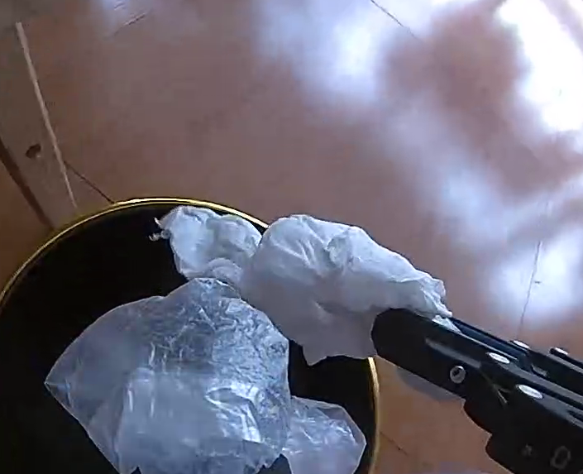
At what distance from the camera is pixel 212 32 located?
2.728 ft

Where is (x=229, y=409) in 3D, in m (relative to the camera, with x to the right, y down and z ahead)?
(-0.012, 0.036, 0.101)

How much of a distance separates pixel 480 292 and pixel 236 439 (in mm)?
891

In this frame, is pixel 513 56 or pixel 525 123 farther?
pixel 513 56

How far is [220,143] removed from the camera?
2.425 ft

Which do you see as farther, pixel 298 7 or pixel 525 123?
pixel 525 123

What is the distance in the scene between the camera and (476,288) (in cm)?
90.4

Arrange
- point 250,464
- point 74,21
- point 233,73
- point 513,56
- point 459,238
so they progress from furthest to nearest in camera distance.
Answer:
1. point 513,56
2. point 459,238
3. point 233,73
4. point 74,21
5. point 250,464

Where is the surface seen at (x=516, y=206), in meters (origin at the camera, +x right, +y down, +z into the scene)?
(0.520, -0.078, 1.089)

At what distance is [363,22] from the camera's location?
1082 mm

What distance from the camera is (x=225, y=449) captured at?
3.63 inches

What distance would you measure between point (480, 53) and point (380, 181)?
0.75 m

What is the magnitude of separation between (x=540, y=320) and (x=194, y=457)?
1052 mm

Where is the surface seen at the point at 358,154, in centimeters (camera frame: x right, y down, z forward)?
(11.9, -14.4, 87.9)

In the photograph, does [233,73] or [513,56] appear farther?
[513,56]

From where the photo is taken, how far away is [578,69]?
1.88 metres

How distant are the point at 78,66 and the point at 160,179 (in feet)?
0.73

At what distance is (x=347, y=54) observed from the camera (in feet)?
3.26

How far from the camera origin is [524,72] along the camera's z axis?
147.2 centimetres

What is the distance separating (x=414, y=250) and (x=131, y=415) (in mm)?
801

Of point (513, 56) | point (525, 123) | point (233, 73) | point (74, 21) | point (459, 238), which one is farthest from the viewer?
point (513, 56)

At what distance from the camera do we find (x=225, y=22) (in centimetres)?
86.0

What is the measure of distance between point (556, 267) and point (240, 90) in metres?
0.82
